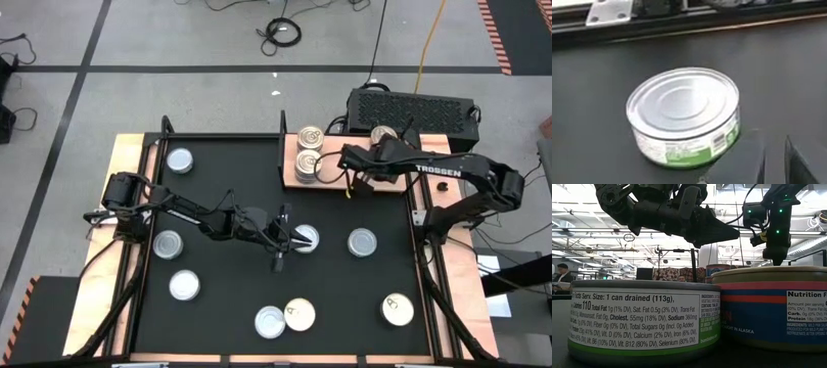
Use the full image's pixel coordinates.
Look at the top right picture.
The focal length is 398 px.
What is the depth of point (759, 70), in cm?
38.7
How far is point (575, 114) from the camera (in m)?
0.350
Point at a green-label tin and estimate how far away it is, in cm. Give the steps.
Location: (685, 113)
Opposite edges: (627, 117), (739, 117)
Size in the image = 739 - 627 = 112 px
True size ≈ 8.3 cm
Distance from the camera = focal length · true size / size in the image = 398 · 8.3 / 112 = 29.5 cm
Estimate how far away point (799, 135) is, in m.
0.311
